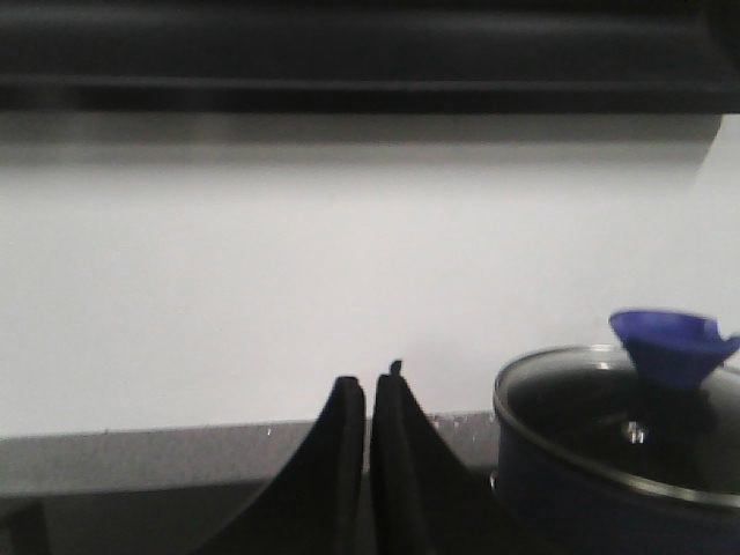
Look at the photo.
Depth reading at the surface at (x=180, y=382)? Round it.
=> about 0.54 metres
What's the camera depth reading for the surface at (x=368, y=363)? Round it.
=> about 0.55 metres
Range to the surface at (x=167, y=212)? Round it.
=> about 0.49 metres
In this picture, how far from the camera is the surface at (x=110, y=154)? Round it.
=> about 0.48 metres
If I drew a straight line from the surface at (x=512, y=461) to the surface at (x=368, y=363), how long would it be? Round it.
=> about 0.27 metres
